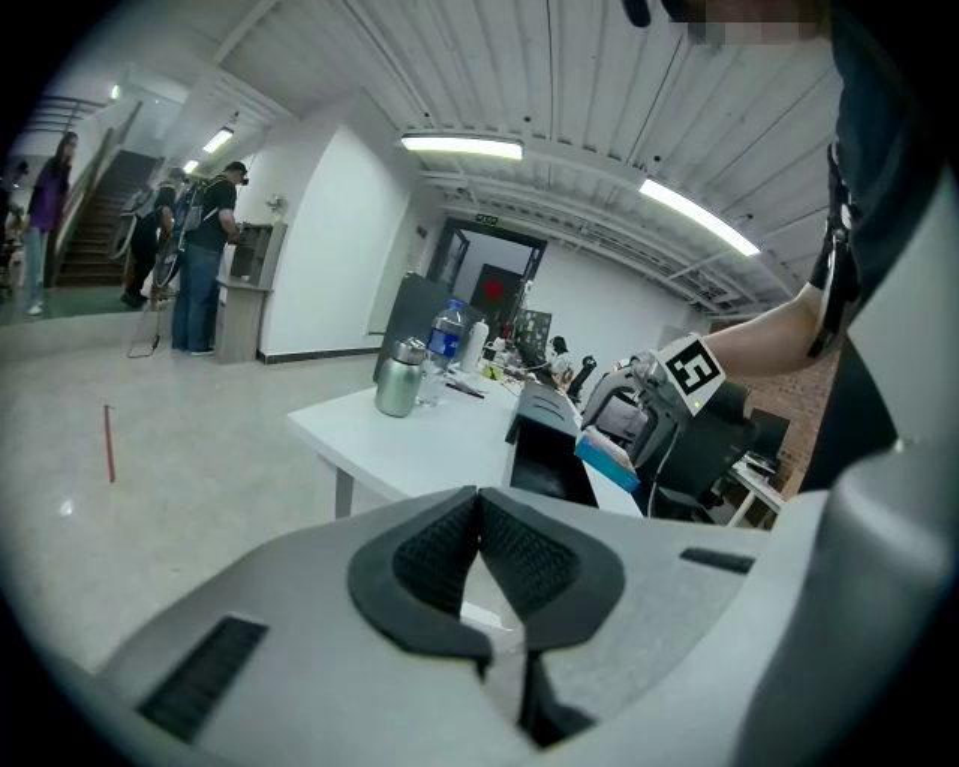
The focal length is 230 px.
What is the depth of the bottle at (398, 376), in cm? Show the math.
Actual size ~ 7.3 cm
Edge pixels: (379, 372), (420, 381)
Size in the image = sqrt((420 - 379)**2 + (381 - 372)**2) = 42 px
Depth = focal length * actual size / size in the image = 230 * 7.3 / 42 = 40.0 cm
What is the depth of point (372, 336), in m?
3.228
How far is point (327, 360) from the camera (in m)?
2.462
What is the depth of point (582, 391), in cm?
347.1
